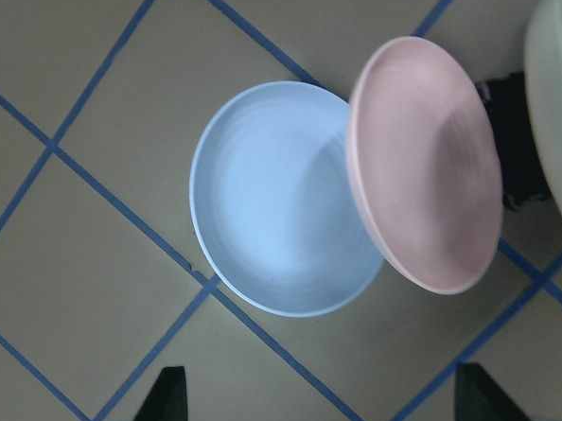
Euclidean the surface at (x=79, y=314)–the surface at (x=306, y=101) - 13 inches
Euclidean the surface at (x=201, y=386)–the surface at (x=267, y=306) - 6 inches
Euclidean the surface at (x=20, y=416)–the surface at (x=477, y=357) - 21 inches
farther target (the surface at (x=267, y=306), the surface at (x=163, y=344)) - the surface at (x=163, y=344)
